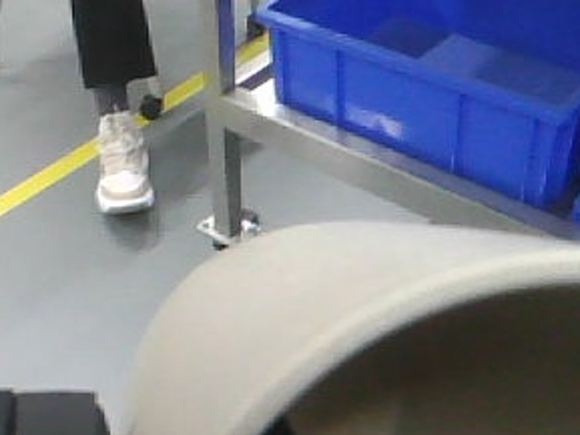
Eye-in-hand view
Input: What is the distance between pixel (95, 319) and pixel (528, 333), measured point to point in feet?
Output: 5.3 feet
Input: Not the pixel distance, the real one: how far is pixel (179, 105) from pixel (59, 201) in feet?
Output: 1.4 feet
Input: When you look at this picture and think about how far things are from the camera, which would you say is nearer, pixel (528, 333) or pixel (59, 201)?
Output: pixel (528, 333)
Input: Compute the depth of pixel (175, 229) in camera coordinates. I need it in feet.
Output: 6.2 feet
